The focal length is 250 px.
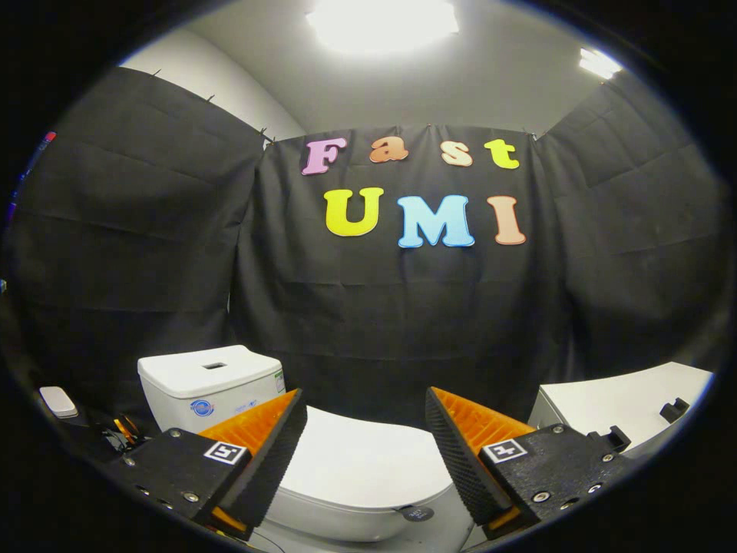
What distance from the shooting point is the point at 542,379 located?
0.96m

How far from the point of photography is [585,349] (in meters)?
0.84

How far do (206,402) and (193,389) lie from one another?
0.04 meters

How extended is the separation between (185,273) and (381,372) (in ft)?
3.58

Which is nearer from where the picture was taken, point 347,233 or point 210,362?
point 210,362

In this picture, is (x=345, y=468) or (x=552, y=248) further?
(x=552, y=248)

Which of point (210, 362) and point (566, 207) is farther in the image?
point (566, 207)

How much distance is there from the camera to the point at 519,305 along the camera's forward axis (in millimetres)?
1051

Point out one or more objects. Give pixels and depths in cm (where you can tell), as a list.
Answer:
- white tank (207,384): 38.1 cm
- small white box (58,402)
- toilet lid (361,465): 40.9 cm
- white desk (629,403)

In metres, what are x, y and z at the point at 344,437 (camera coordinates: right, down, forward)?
(-0.063, 0.457, 0.504)

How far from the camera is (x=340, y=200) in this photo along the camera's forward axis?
1.29 meters

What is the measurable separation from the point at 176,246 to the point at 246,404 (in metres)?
0.93

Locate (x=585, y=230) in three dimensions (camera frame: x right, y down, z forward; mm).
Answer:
(1077, -279, 890)

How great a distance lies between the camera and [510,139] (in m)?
1.19

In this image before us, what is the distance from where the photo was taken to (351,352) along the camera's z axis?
115.0 cm

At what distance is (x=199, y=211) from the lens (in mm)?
1051

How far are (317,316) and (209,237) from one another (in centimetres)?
74.6

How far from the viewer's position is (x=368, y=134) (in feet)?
4.44
